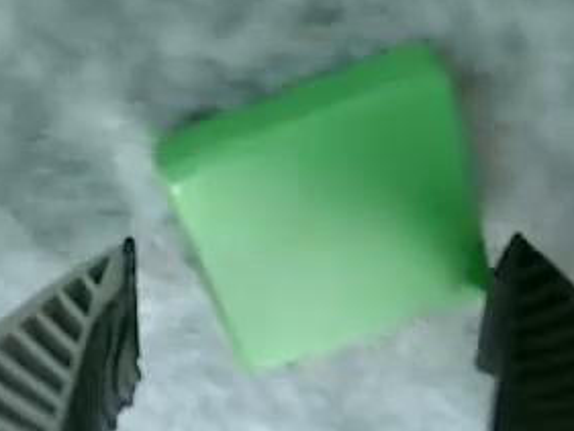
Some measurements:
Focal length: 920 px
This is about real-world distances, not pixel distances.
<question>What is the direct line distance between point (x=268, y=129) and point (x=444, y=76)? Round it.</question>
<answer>2 cm</answer>
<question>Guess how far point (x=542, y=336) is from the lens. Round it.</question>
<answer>11 cm</answer>
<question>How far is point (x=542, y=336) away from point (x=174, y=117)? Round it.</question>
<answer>5 cm</answer>
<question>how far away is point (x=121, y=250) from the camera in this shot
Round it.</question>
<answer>12 cm</answer>
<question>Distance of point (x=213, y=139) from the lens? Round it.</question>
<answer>11 cm</answer>
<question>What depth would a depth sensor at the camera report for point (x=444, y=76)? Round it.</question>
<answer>11 cm</answer>
